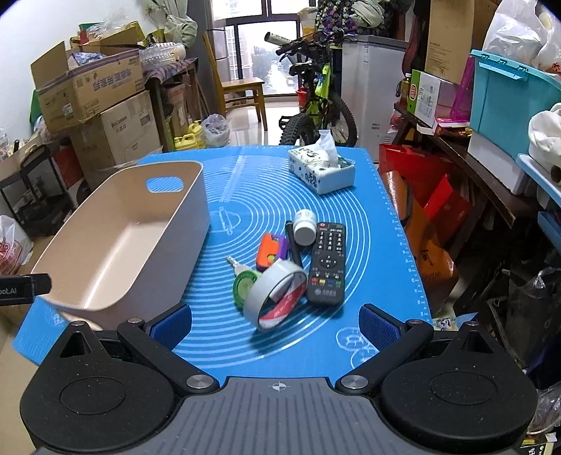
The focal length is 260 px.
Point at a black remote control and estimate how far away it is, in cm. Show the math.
Location: (326, 277)
Edges: (310, 262), (345, 265)
Apparent span = sqrt((345 - 310)^2 + (265 - 262)^2) = 35 px
Physical span ≈ 4.8 cm
Distance = focal length * physical span / apparent span = 260 * 4.8 / 35 = 35.7 cm
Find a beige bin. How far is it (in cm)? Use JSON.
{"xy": [121, 259], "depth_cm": 41.1}
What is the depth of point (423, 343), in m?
0.074
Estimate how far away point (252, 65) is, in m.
2.642
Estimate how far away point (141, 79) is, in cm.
97.1
